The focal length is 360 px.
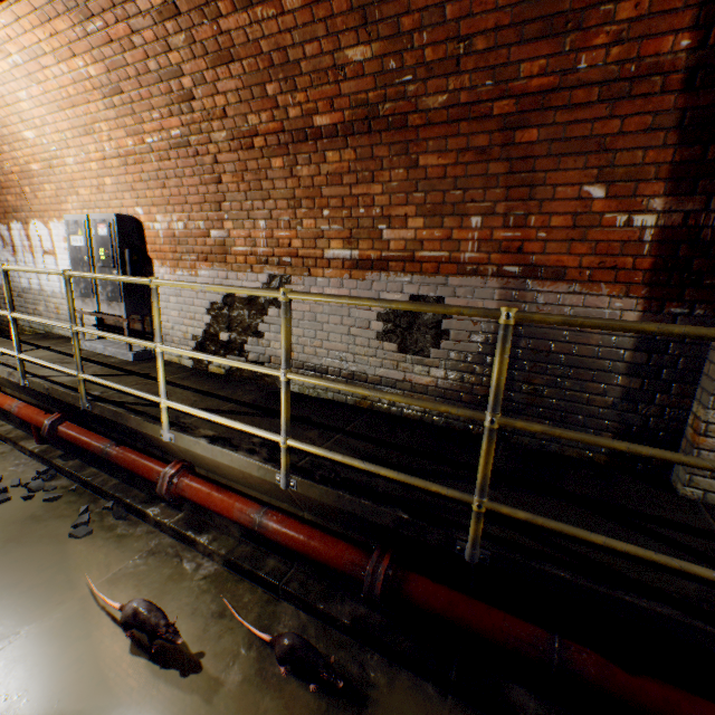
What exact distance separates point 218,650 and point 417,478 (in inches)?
67.2

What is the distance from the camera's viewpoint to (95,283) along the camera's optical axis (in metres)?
5.00

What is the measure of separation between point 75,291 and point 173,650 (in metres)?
5.11

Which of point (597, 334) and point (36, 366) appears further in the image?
point (36, 366)

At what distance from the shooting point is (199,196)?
4.08 m

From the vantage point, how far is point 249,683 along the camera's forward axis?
6.85 feet

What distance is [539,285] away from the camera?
275 cm

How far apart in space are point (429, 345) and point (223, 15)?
10.2 feet

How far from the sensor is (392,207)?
311 cm

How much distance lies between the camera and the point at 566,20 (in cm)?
210

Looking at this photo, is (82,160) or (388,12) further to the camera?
(82,160)

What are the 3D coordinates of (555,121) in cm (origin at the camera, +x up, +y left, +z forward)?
(157, -132, 238)

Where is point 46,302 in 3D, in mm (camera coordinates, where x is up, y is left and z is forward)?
(983, 5528, 6352)

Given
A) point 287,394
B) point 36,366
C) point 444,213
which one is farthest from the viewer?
point 36,366

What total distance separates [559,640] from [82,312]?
6.54 metres

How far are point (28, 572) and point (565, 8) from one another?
207 inches

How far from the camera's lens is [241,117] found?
11.0 feet

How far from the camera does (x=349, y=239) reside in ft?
11.1

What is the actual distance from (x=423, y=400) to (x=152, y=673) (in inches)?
89.5

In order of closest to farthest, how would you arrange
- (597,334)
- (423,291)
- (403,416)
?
(597,334) → (423,291) → (403,416)

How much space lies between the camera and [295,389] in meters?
4.06

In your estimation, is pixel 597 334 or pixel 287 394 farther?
pixel 597 334

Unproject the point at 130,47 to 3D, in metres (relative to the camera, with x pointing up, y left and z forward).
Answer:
(2.86, 2.10, 3.30)
